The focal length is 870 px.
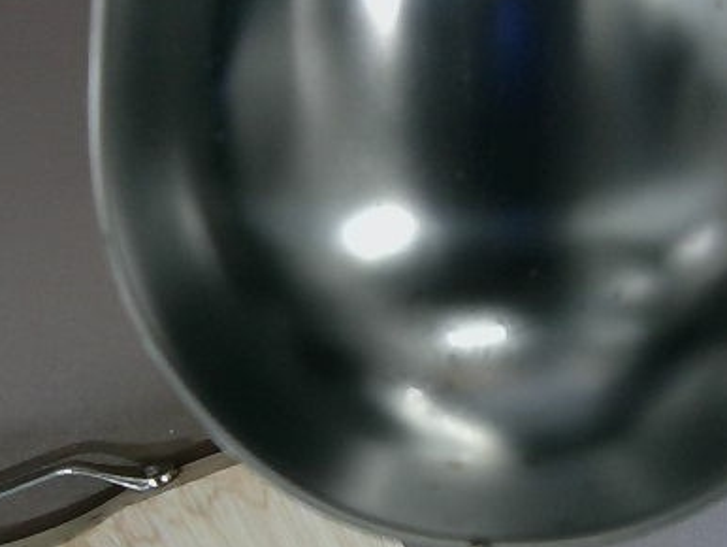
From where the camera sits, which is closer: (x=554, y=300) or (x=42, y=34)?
(x=554, y=300)

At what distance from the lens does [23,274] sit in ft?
0.990

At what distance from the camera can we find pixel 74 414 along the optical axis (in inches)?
12.37

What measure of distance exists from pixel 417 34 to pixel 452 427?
0.050 m

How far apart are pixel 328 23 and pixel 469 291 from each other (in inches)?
1.50

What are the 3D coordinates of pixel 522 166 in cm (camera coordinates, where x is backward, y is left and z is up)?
(-11.3, -2.1, 1.4)

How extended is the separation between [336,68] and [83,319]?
217mm

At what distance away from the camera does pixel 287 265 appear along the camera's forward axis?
0.360 ft

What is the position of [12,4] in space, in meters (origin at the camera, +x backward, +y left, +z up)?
(-0.280, 0.106, 0.081)

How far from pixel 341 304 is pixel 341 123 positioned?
2.3 cm

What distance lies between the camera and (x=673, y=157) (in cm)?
11.1

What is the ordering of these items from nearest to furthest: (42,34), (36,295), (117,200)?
(117,200), (42,34), (36,295)

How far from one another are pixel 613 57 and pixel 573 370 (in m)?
0.041

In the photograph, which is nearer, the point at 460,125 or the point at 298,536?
the point at 460,125

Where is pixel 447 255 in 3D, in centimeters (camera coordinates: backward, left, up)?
(-11.2, -1.1, 0.2)

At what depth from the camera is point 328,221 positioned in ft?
0.364

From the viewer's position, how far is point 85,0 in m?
0.278

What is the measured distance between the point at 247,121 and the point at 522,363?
0.046 meters

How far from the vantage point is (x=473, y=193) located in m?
0.113

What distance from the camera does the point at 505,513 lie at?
104mm

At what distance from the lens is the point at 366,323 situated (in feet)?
0.365

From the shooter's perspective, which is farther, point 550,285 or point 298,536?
point 298,536

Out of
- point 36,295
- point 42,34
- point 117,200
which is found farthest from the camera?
point 36,295
